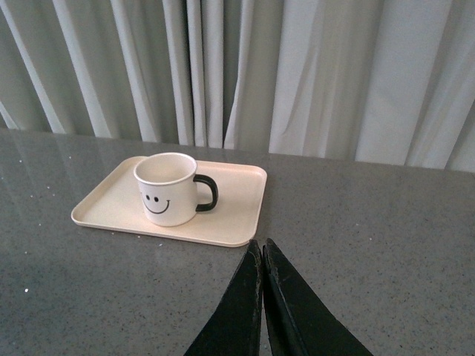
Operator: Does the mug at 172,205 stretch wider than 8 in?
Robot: No.
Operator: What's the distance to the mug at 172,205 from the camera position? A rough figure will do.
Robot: Roughly 43 cm.
